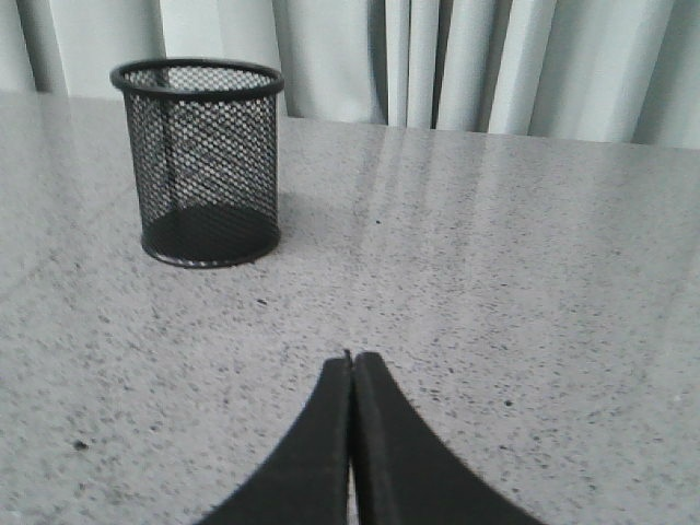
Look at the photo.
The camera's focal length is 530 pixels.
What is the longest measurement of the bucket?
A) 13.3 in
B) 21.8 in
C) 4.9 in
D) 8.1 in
C

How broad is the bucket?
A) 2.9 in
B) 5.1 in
A

